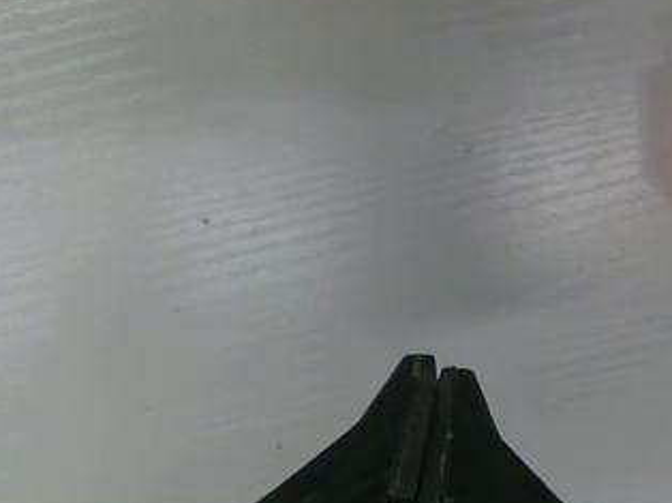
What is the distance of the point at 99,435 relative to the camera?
0.732 feet

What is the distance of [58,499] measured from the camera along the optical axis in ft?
0.76

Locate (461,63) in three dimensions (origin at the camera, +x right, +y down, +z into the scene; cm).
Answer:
(2.8, -4.2, 18.9)

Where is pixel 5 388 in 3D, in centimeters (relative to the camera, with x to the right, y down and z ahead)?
(-7.8, 3.3, 21.3)

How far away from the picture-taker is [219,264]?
0.20 m

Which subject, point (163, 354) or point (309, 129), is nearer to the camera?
point (309, 129)

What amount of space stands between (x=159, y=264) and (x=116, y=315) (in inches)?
0.67

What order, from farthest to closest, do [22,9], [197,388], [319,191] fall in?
[197,388] → [319,191] → [22,9]

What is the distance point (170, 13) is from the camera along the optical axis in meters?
0.18

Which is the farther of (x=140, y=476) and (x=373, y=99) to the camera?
(x=140, y=476)

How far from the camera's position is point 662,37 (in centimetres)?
19.2

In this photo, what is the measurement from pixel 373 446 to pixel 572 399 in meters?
0.15

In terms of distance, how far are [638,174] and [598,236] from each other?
0.064 ft

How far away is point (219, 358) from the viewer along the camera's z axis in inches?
8.57

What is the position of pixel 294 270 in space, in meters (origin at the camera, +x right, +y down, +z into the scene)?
(-0.009, 0.005, 0.209)

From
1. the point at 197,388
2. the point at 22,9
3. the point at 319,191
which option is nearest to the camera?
the point at 22,9

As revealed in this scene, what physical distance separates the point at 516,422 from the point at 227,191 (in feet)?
0.36

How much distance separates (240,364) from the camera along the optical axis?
219 millimetres

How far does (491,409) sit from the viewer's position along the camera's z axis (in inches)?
9.39

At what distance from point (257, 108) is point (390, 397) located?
8.6 centimetres

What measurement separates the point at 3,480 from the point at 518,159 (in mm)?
153

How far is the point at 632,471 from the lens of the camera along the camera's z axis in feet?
0.85

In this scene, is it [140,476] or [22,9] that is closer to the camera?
[22,9]
